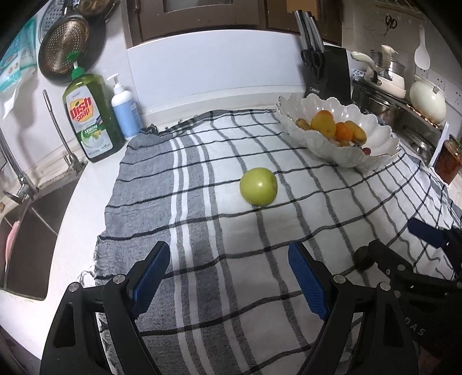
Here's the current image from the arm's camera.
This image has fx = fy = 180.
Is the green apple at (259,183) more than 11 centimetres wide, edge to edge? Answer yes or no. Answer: No.
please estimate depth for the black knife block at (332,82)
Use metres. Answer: Approximately 0.371 metres.
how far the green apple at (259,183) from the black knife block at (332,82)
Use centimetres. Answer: Approximately 44.3 centimetres.
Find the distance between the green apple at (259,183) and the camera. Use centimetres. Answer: Approximately 20.5 centimetres.
